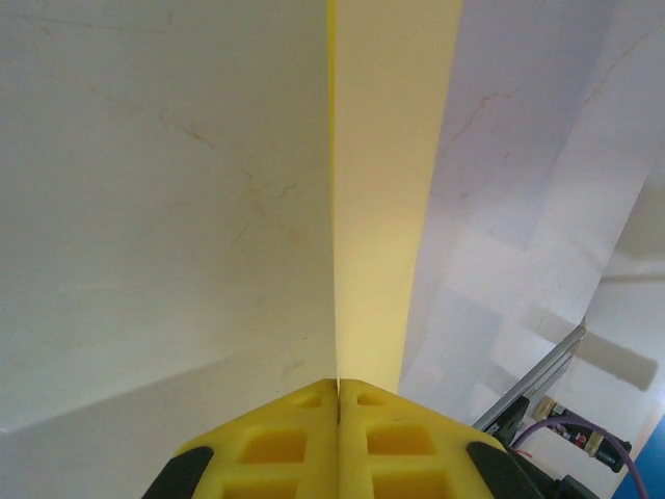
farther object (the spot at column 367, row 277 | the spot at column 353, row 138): the spot at column 367, row 277
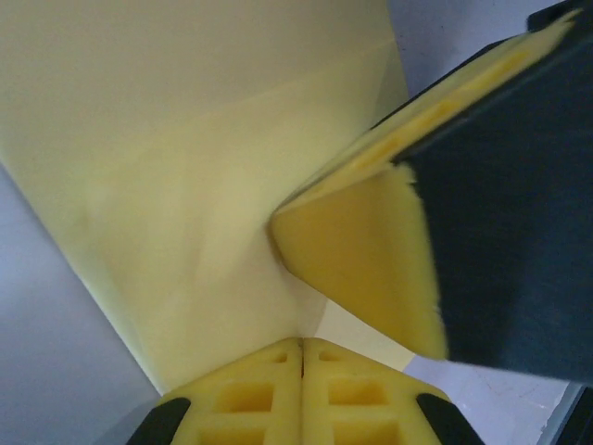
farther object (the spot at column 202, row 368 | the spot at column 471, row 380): the spot at column 471, row 380
